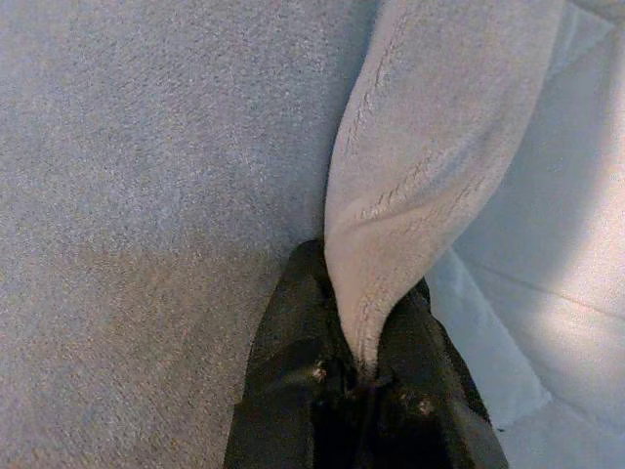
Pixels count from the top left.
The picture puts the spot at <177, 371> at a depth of 8.2 centimetres.
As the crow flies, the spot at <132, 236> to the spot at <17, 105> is 3.9 centimetres.
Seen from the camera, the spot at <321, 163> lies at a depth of 8.9 centimetres.
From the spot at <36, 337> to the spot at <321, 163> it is 7.1 centimetres.
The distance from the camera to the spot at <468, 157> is 6.9 centimetres.
